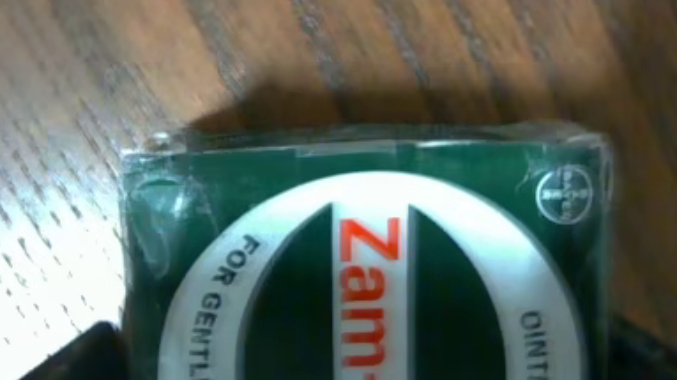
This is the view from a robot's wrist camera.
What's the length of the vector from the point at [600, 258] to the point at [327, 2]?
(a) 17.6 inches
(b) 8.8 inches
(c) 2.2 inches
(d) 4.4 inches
c
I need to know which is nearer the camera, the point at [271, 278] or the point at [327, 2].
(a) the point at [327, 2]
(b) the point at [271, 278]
b
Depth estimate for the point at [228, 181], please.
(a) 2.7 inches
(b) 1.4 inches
a
